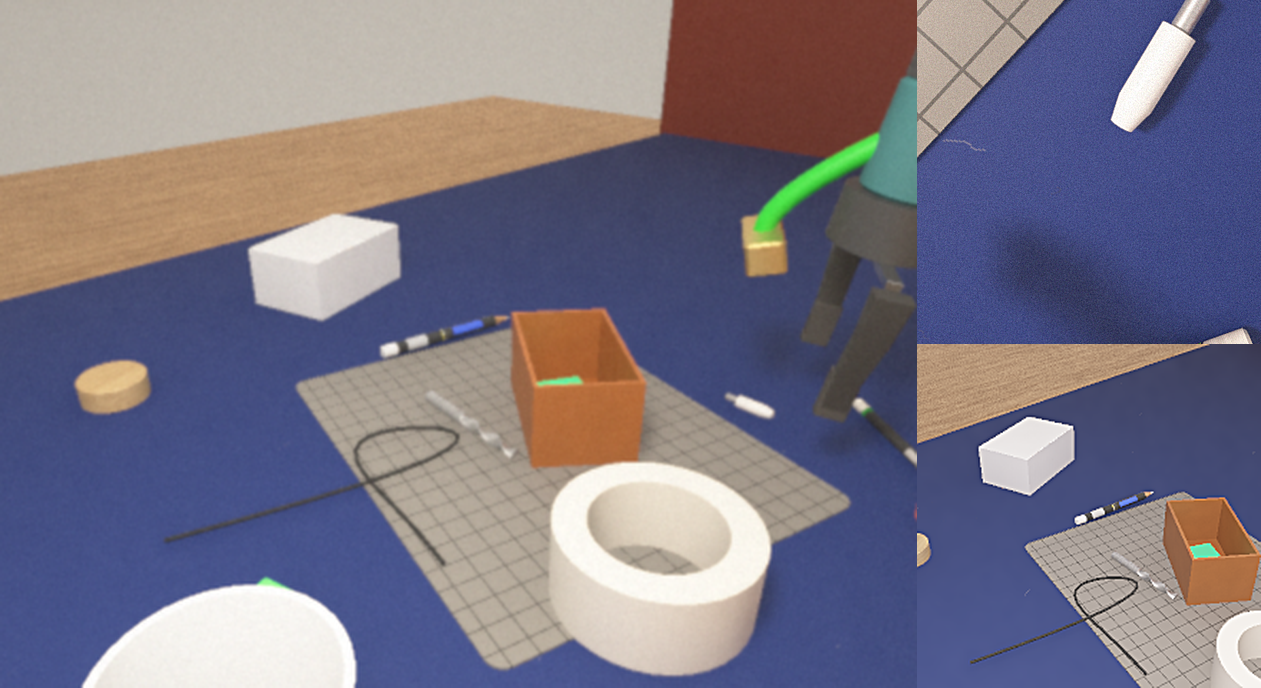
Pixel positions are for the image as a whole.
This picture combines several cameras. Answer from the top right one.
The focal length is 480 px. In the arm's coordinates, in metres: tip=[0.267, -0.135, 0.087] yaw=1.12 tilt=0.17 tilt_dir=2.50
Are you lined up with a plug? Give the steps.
Plug: at (1159, 64)
Where the gripper would land: (1077, 206)
Error right in the picture ≈ 0.021 m
Error up in the picture ≈ 0.041 m
Picture right, in the arm's axes = (cos(yaw), sin(yaw)) = (cos(1.12), sin(1.12)) = (0.436, 0.900)
Picture up, in the arm's axes = (-sin(yaw), cos(yaw)) = (-0.900, 0.436)
Move = error right * picture right + error up * picture up = 0.021 * (0.436, 0.900) + 0.041 * (-0.900, 0.436) = (-0.028, 0.037) m
Target = tip + move = (0.267, -0.135) + (-0.028, 0.037) = (0.239, -0.098) m
Length of the move = sqrt((-0.028)^2 + 0.037^2) = 0.046 m
Lined up (within 0.02 m)? 0.046 >= 0.02, so no
